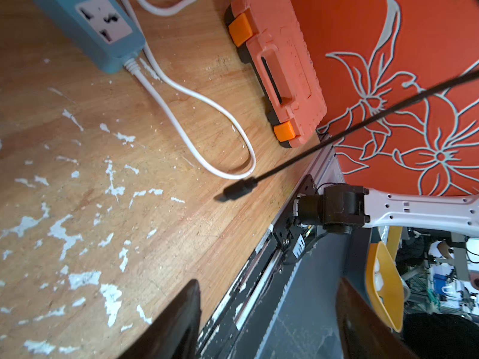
Along the gripper's forward direction, how far do the fingertips have left to the blue power strip at (x=94, y=23)? No need to be exact.
=> 167 mm in the pointing direction.
How far the fingers are from the orange tool case at (x=262, y=24)? No need to be exact.
=> Close to 398 mm.
teleop check: sideways distance from claw to the blue power strip at (x=94, y=23)? No need to be exact.
=> From here, 162 mm to the left.
